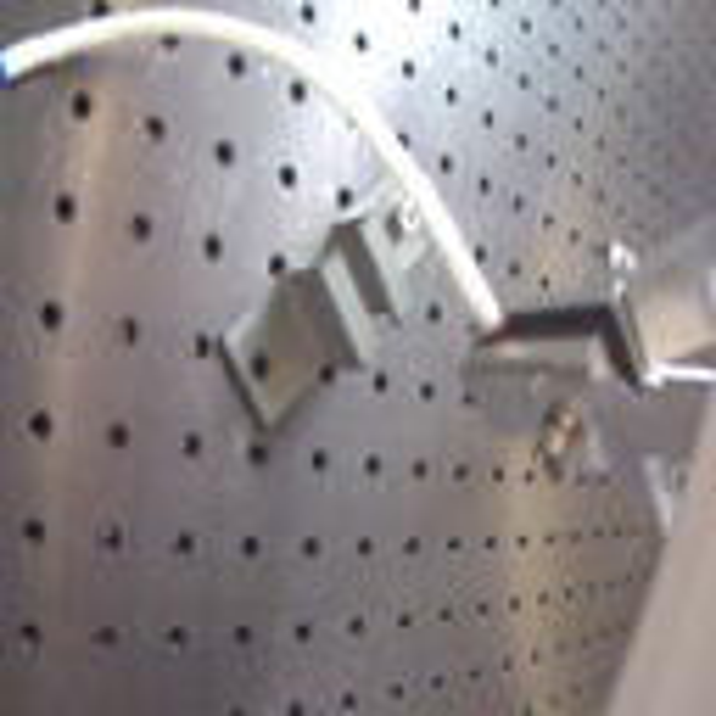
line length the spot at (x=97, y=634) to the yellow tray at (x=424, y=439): no yellow tray visible
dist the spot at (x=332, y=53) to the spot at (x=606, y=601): 11.5 inches
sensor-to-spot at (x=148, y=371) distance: 7.0 inches
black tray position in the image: black tray not found
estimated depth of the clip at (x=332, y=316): 7.4 inches
